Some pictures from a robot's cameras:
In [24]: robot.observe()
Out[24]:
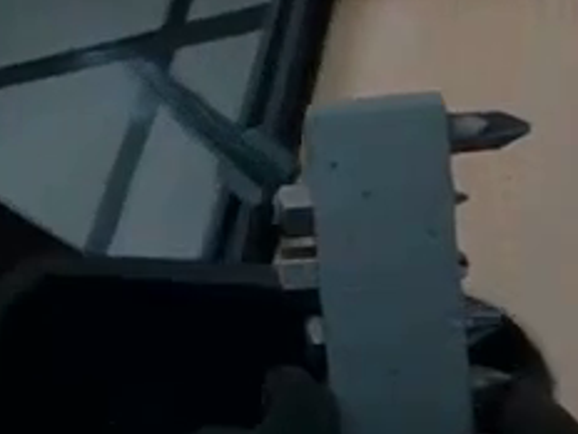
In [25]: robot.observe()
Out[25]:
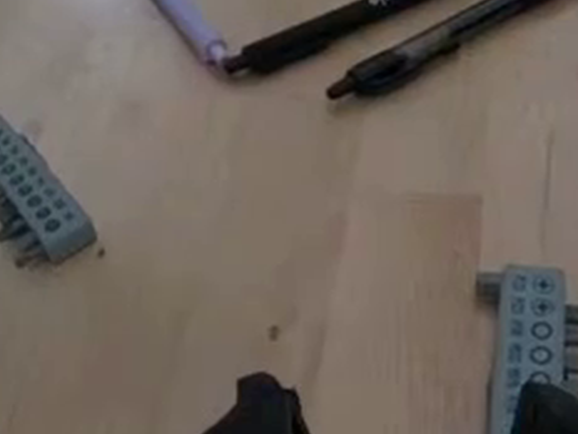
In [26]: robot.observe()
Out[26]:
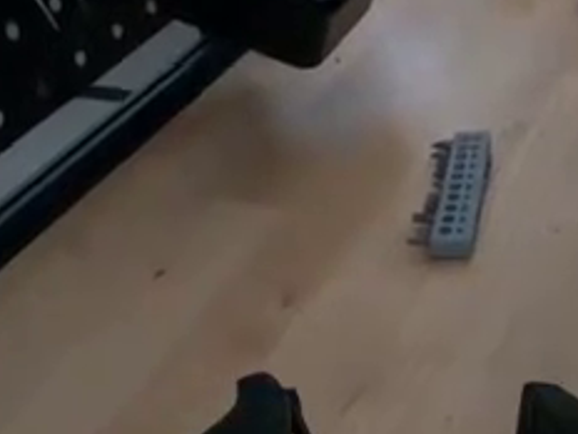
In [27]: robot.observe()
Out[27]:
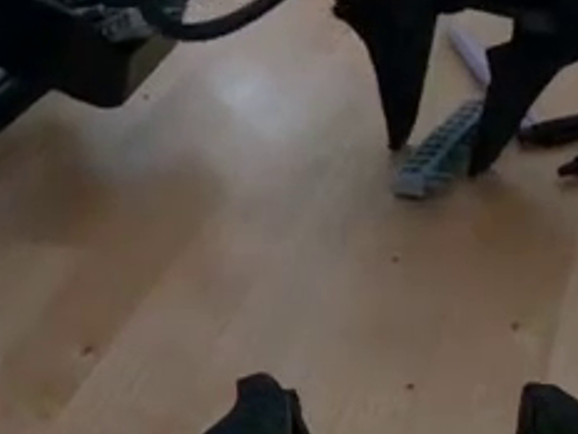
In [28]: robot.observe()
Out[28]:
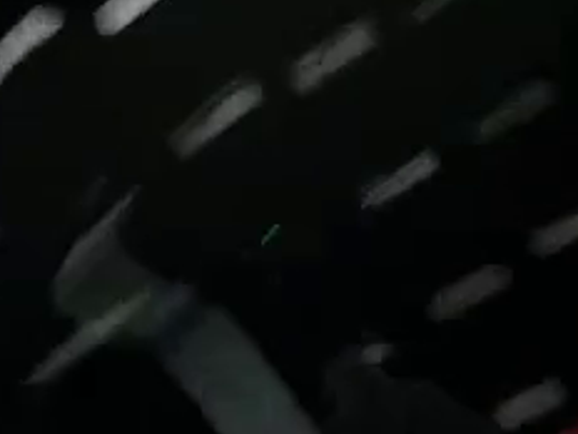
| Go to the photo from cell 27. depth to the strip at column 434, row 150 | 41.2 cm. |
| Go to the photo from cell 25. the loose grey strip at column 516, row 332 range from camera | 21.4 cm. |
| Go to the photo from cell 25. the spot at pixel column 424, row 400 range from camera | 21.5 cm. |
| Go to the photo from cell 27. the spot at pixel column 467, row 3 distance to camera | 33.5 cm. |
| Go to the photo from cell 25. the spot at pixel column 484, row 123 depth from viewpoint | 28.5 cm. |
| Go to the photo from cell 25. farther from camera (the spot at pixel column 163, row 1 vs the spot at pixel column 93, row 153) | The spot at pixel column 163, row 1. |
